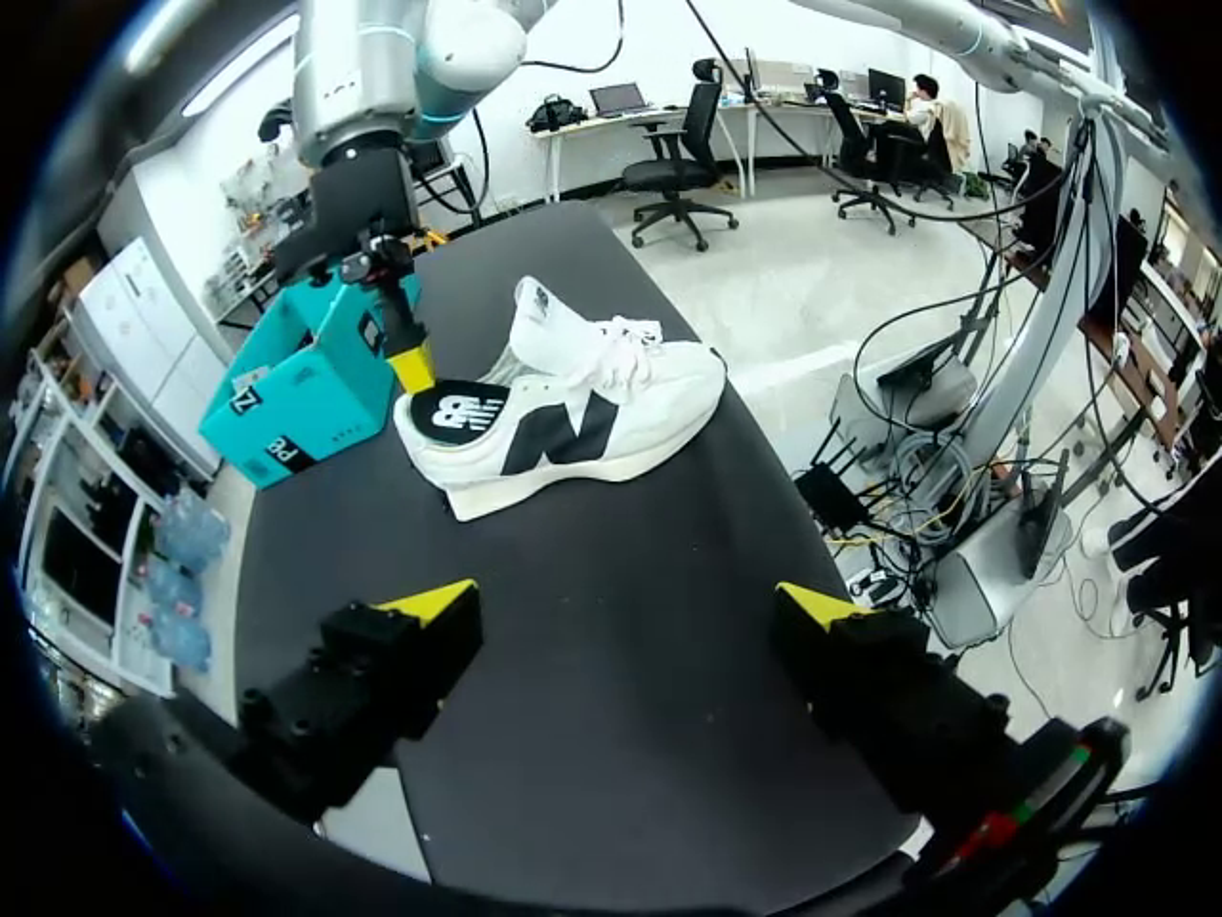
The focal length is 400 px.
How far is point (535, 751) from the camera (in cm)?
22.8
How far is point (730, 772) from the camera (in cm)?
20.0
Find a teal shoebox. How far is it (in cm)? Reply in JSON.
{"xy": [308, 386], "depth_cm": 36.0}
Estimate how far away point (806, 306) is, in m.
1.62
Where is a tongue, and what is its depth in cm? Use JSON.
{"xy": [554, 339], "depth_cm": 28.5}
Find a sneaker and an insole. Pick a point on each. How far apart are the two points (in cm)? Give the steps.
Sneaker: at (583, 400), depth: about 31.5 cm
Insole: at (455, 411), depth: about 30.2 cm
Difference across the image: about 10.3 cm
Depth difference = 31.5 - 30.2 = 1.3 cm
Total distance = sqrt(difference across the image^2 + depth difference^2) = sqrt(10.3^2 + 1.3^2) = 10.4 cm
